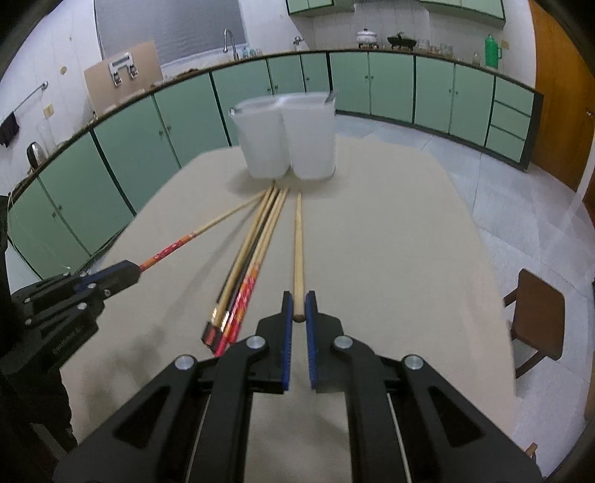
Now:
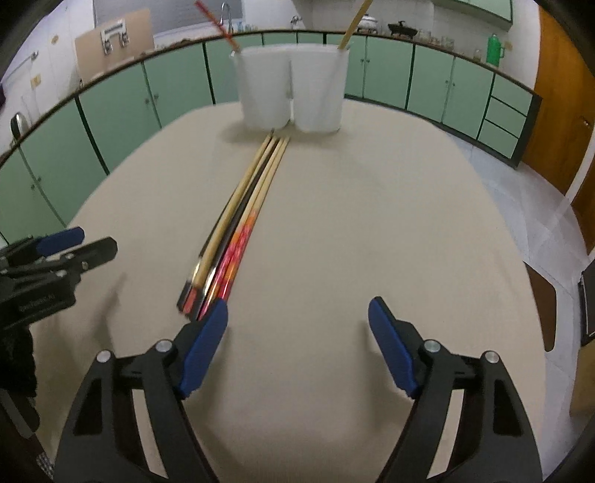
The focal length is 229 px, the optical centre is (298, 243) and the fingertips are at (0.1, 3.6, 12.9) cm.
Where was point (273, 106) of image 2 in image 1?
[272, 157]
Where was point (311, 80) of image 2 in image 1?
[303, 134]
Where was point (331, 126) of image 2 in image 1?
[326, 173]
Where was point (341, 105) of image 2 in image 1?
[334, 152]
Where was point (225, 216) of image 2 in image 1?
[235, 270]
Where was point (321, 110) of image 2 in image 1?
[315, 159]
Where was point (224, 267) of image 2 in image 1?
[235, 311]
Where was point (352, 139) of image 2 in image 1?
[348, 182]
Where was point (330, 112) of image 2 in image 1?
[323, 161]
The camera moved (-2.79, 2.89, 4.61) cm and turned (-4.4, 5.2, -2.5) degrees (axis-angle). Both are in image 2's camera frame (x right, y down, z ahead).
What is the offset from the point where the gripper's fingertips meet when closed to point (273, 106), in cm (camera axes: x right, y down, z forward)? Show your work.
Match in image 1: (272, 157)
Lens distortion: too large to triangulate
Estimated depth ≈ 27.0 cm
Right of the camera ≈ -3.5 cm
Down from the camera ≈ -18.7 cm
From the fingertips = (right, down, depth) − fingertips = (-3.5, -18.7, 27.0) − (0.1, 3.6, 12.9) = (-3.6, -22.3, 14.1) cm
Between the fingers? no
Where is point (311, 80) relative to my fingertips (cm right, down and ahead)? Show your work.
Match in image 1: (303, 134)
Lens distortion: too large to triangulate
Estimated depth ≈ 22.6 cm
Right of the camera ≈ 1.5 cm
Down from the camera ≈ -19.8 cm
From the fingertips = (right, down, depth) − fingertips = (1.5, -19.8, 22.6) − (0.1, 3.6, 12.9) = (1.4, -23.4, 9.7) cm
Between the fingers? no
